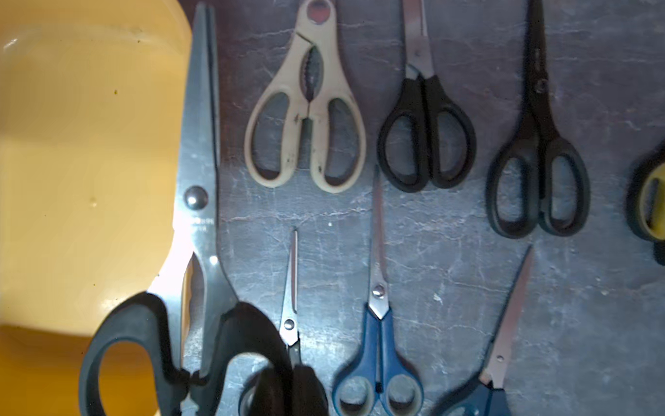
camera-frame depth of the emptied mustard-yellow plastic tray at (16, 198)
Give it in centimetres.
I'd estimate 19.5 centimetres.
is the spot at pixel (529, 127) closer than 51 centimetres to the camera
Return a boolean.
true
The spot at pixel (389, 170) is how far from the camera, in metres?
I'd say 0.237 metres.
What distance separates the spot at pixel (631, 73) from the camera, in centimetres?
27.1 centimetres, roughly.
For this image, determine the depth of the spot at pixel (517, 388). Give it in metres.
About 0.277 metres from the camera.
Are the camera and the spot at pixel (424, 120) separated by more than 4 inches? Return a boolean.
true
